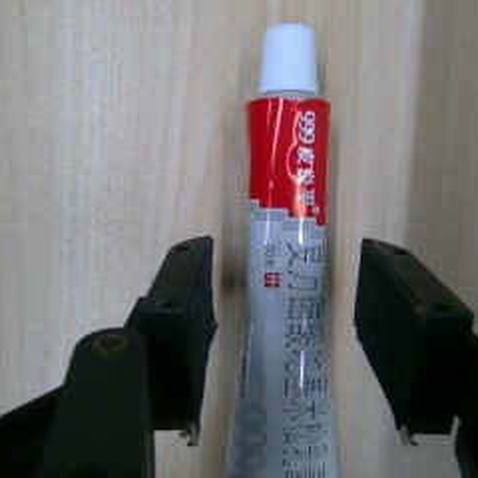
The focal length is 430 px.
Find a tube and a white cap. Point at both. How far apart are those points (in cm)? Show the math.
Tube: at (281, 421), depth ≈ 10.9 cm
White cap: at (287, 56), depth ≈ 10.3 cm
Difference across the image ≈ 8.9 cm
Depth difference = 10.9 − 10.3 = 0.6 cm
Straight-line distance = √(difference across the image² + depth difference²) = √(8.9² + 0.6²) = 8.9 cm
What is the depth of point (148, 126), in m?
0.118
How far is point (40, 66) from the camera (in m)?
0.117
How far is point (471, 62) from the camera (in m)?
0.118
